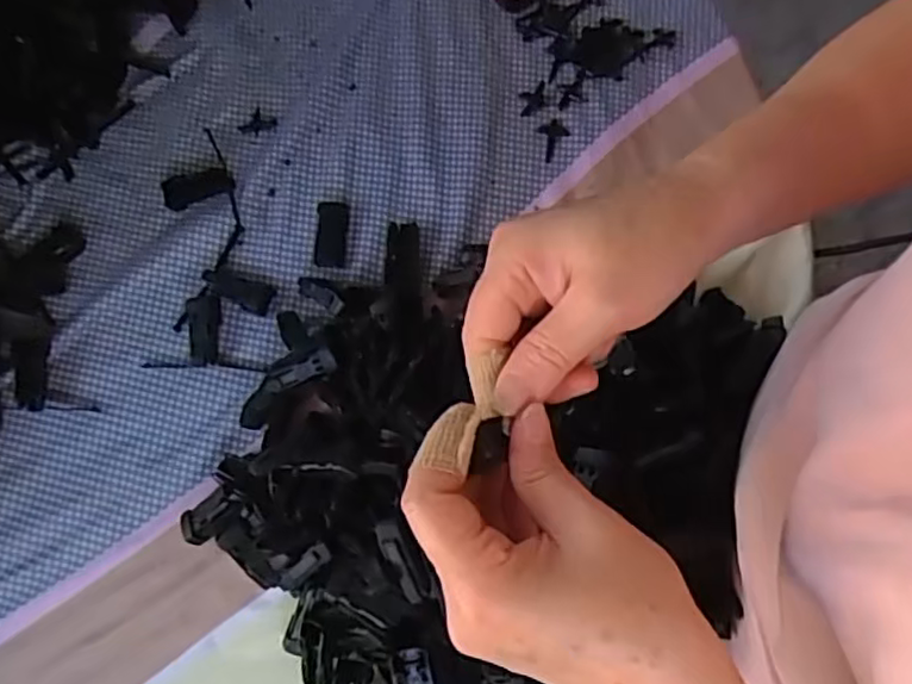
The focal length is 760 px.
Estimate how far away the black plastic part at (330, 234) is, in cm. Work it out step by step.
Opposite edges: (334, 201), (330, 268)
Actual size ≈ 4.6 cm
Apparent size = sqrt((334 - 330)^2 + (268 - 201)^2) = 67 px
Depth = focal length * actual size / apparent size = 760 * 4.6 / 67 = 52.2 cm
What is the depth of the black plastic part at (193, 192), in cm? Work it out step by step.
Opposite edges: (163, 199), (231, 174)
Actual size ≈ 5.1 cm
Apparent size = sqrt((231 - 163)^2 + (199 - 174)^2) = 72 px
Depth = focal length * actual size / apparent size = 760 * 5.1 / 72 = 53.8 cm
